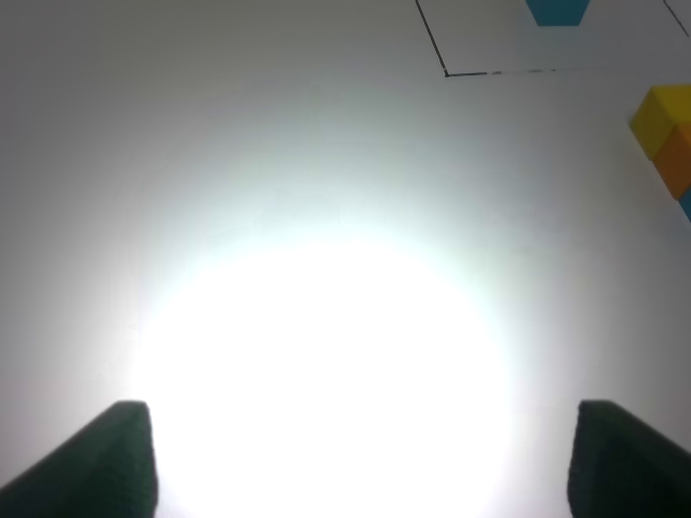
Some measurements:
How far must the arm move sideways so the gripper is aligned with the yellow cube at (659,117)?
Right 8.6in
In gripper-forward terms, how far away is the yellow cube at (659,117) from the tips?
Approx. 14.7in
